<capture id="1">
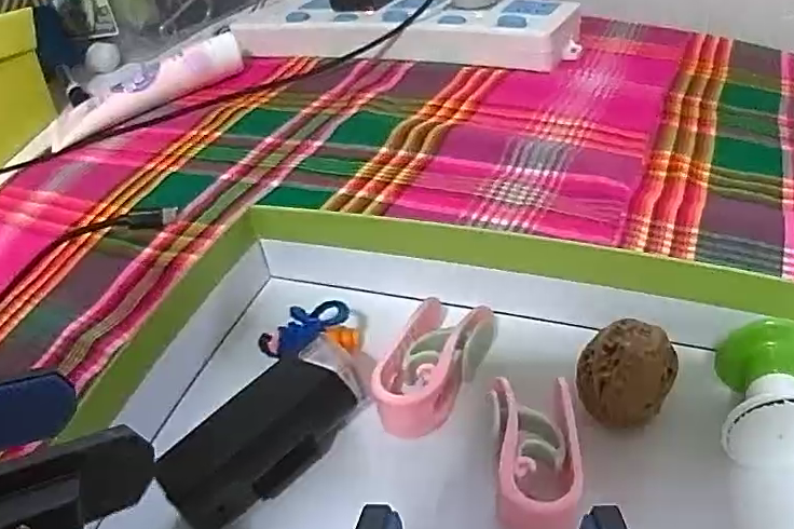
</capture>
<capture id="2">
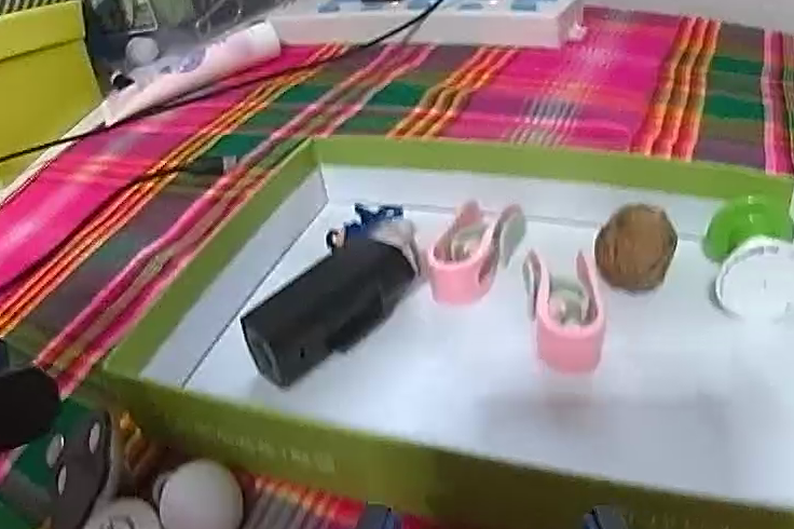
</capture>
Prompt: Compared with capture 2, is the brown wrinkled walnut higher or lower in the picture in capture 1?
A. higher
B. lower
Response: B. lower

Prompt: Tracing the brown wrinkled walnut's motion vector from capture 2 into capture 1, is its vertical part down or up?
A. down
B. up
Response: A. down

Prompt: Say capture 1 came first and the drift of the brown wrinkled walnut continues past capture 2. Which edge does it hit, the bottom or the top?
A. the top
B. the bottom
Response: A. the top

